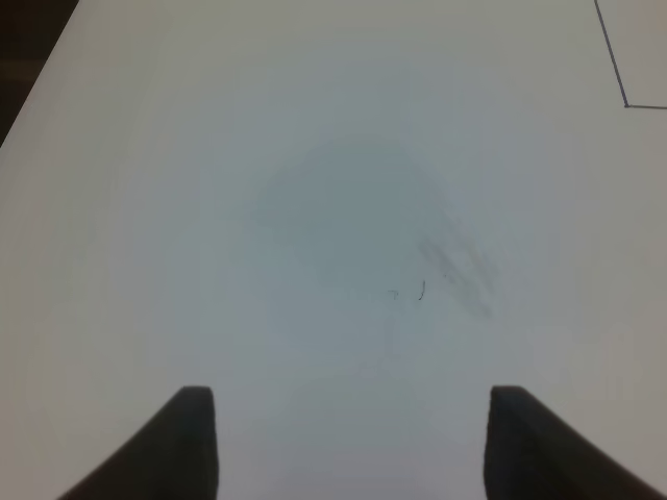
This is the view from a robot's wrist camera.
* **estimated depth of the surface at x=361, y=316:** 15.6 in
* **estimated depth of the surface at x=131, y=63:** 20.9 in
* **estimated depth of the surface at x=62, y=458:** 13.6 in
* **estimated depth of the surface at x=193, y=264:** 16.4 in
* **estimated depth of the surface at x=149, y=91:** 20.1 in
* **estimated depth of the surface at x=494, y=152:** 18.7 in
